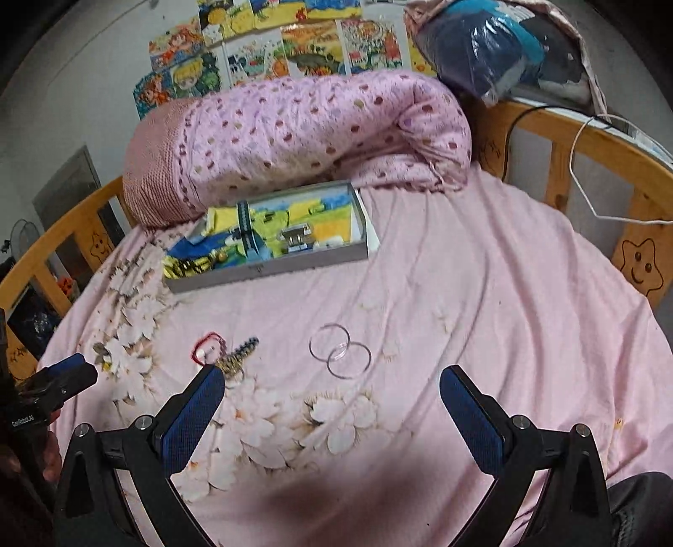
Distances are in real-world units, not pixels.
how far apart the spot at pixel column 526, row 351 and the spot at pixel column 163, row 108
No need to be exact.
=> around 104 cm
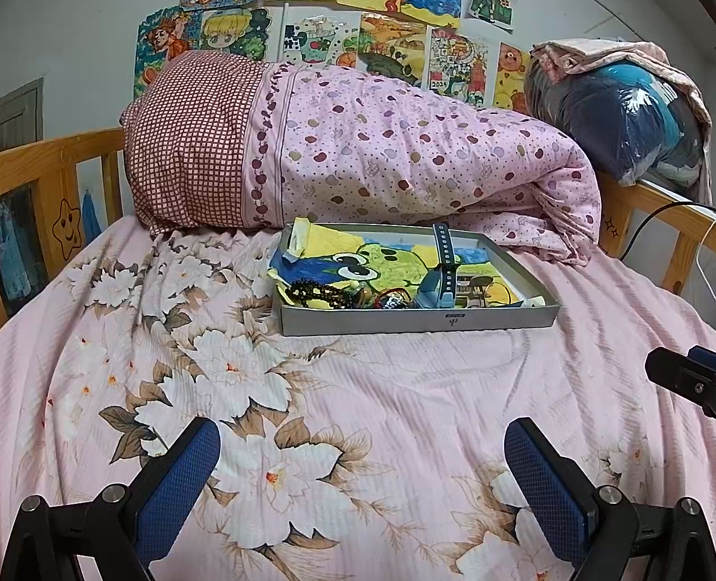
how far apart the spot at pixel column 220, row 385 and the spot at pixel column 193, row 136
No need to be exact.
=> around 42 cm
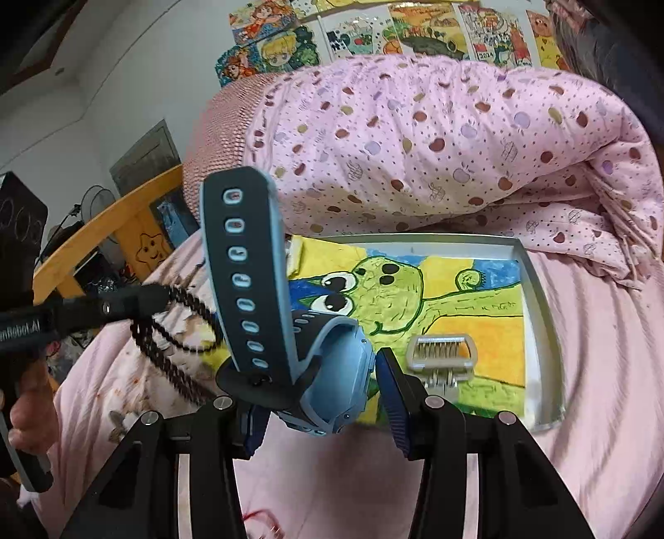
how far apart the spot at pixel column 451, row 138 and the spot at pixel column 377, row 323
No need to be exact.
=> around 22 cm
